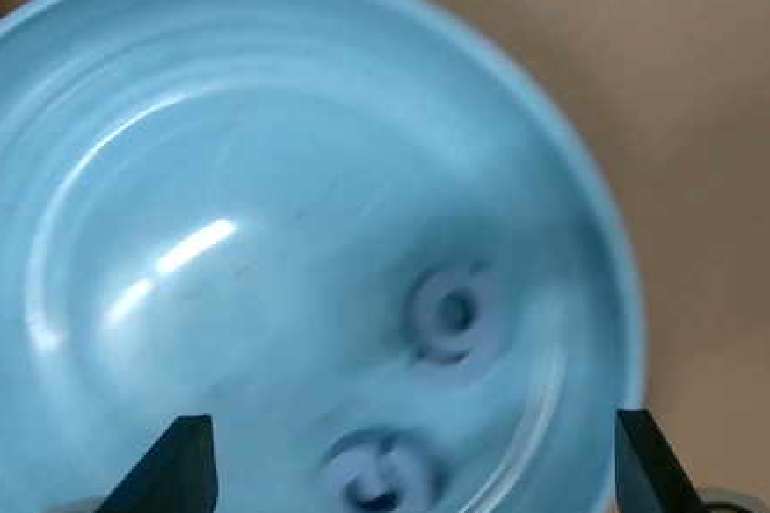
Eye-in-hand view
Query: right shift needed to reach the blue plate seen at (241, 187)? Reply YES or NO.
Result: NO.
Query: If the gripper moves 4.8 cm in the direction it points, is it still short of the blue plate seen at (241, 187), or not? Reply YES or NO.
Result: NO.
Query: Along the gripper frame's vertical axis, how far is the blue plate seen at (241, 187) from where the gripper points?
Result: 5 cm up.
